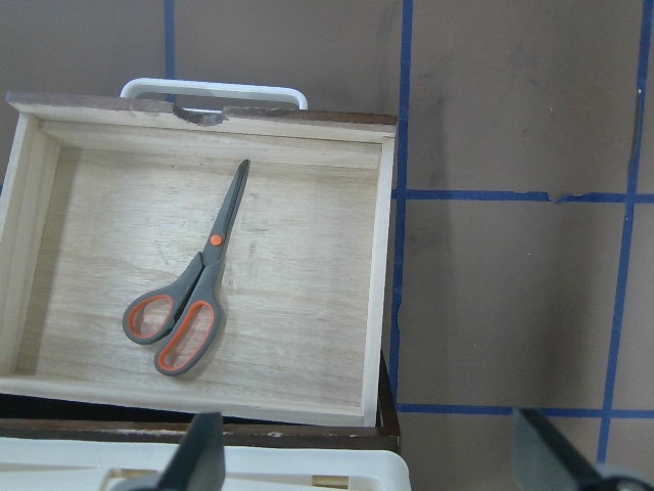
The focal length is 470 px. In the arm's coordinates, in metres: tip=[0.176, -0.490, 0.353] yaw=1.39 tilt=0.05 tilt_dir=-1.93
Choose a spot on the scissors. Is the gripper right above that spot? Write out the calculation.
Scissors: at (180, 312)
Going straight down, the gripper lands at: (357, 286)
Error right in the image ≈ -0.154 m
Error up in the image ≈ -0.018 m
Image right, in the arm's axes = (cos(yaw), sin(yaw)) = (cos(1.39), sin(1.39)) = (0.180, 0.984)
Image up, in the arm's axes = (-sin(yaw), cos(yaw)) = (-0.984, 0.180)
Move = error right × image right + error up × image up = -0.154 × (0.180, 0.984) + (-0.018) × (-0.984, 0.180) = (-0.010, -0.155) m
Goal = tip + move = (0.176, -0.490) + (-0.010, -0.155) = (0.166, -0.645) m
Distance to move = √((-0.010)² + (-0.155)²) = 0.155 m
Lined up (within 0.02 m)? 0.155 ≥ 0.02, so no
